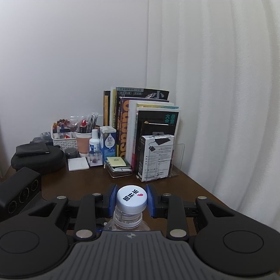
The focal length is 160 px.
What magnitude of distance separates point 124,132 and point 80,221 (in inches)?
21.06

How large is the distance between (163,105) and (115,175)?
11.63 inches

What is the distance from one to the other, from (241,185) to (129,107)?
0.455 meters

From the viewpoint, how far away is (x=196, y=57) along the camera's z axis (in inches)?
20.25

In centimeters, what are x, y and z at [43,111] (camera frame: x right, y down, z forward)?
(-49.6, -15.5, 71.7)

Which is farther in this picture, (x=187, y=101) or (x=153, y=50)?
(x=153, y=50)

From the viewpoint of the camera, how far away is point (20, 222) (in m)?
0.050

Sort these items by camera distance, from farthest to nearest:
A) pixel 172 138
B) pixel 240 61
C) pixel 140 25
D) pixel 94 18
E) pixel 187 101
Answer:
pixel 140 25, pixel 94 18, pixel 187 101, pixel 172 138, pixel 240 61

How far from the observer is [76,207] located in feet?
0.275

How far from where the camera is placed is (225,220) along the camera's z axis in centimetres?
6.0

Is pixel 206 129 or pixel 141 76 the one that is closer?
pixel 206 129

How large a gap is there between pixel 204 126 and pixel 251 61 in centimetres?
27.3

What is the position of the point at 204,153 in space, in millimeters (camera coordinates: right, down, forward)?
(227, 46, 532)

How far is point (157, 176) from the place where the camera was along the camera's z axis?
1.738 feet

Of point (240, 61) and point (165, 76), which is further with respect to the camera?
point (165, 76)

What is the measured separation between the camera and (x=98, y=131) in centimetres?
63.0

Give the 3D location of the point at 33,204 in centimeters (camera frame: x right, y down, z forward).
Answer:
(-14.8, 8.8, 17.5)

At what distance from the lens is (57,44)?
0.645 metres

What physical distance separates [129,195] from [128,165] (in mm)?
443

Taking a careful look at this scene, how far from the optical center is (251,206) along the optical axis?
351mm

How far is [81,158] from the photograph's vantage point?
0.635 m

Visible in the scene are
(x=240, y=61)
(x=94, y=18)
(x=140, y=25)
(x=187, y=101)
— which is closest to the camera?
(x=240, y=61)

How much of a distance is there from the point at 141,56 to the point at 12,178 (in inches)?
34.59
